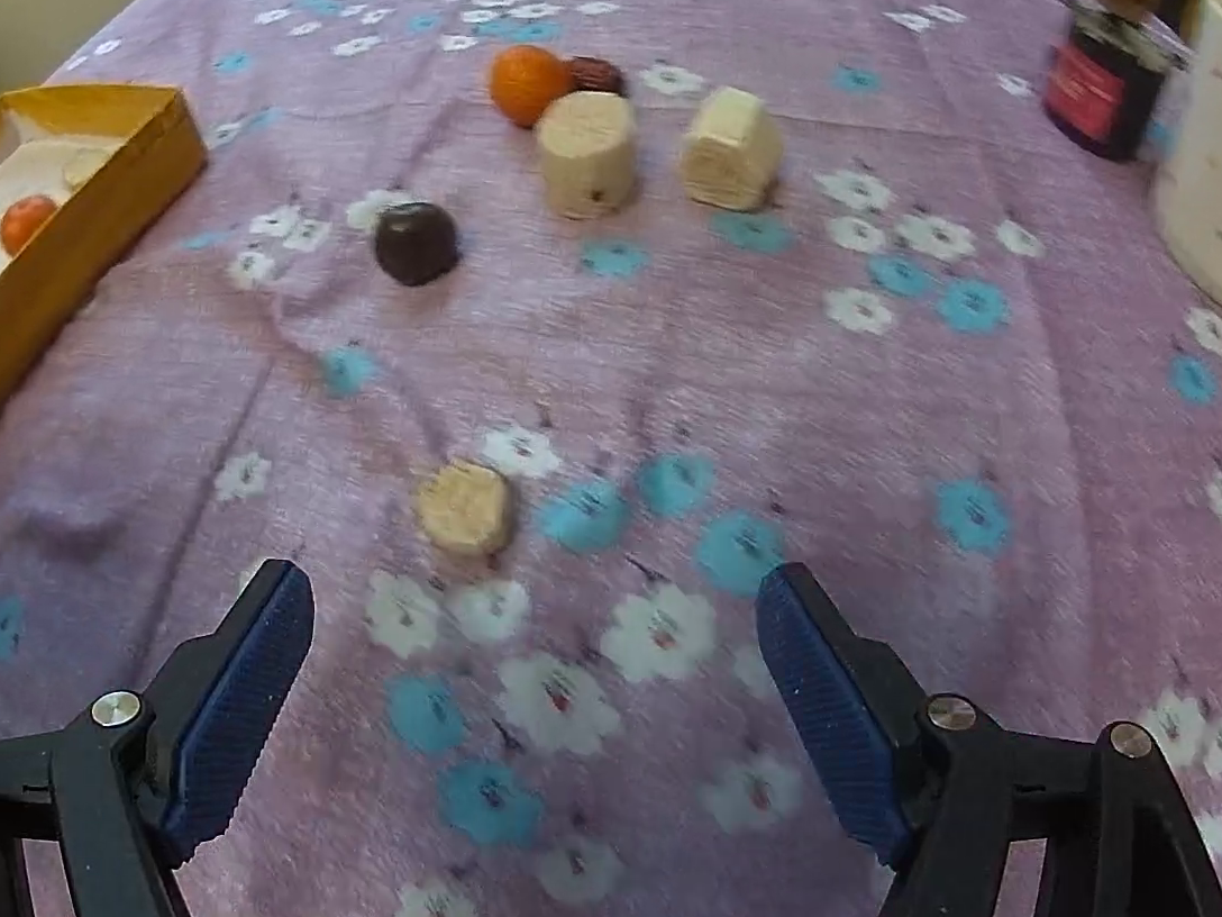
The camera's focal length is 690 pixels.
The estimated width of the dark fruit at 413,243 is 2.9 cm.
The distance from the camera to the small reddish fruit at 599,76 is 26.0 cm.
